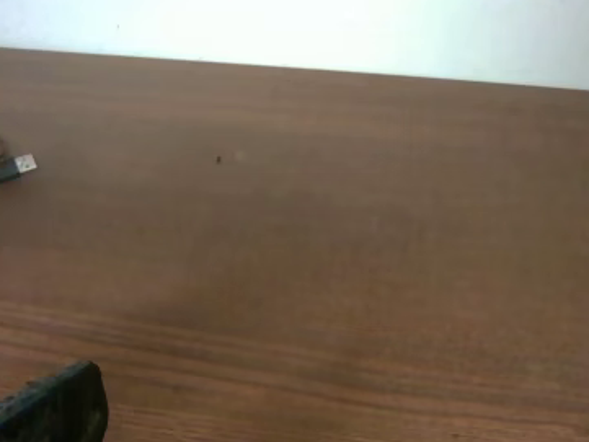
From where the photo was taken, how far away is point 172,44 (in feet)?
2.051

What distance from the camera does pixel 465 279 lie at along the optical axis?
325 millimetres

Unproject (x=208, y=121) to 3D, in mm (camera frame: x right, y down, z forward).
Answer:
(-79, -93, 506)

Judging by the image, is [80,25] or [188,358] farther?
[80,25]

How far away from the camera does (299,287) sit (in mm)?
326

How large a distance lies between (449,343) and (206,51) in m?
0.465

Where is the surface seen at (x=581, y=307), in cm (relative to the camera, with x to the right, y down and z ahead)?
(17.3, 5.2, 30.1)

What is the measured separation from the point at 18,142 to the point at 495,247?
404 mm

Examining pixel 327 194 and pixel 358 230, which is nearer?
pixel 358 230

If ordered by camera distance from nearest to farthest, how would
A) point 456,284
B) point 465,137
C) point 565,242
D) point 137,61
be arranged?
point 456,284 < point 565,242 < point 465,137 < point 137,61

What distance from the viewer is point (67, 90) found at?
22.46 inches

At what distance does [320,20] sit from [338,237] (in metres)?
0.308

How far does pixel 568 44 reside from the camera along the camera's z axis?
522 millimetres

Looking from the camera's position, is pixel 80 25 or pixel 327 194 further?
pixel 80 25

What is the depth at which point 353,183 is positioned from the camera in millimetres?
414

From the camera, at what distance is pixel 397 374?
27.3 centimetres

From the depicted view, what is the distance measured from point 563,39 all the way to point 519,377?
1.342 ft

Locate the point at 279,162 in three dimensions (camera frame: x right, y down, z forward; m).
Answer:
(-0.011, -0.049, 0.445)

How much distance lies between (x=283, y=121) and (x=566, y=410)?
1.137ft

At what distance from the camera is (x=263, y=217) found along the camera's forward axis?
1.261ft

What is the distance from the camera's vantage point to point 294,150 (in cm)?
46.0

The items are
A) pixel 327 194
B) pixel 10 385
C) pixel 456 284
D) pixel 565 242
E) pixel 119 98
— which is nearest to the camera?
pixel 10 385

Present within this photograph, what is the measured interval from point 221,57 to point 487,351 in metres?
0.468
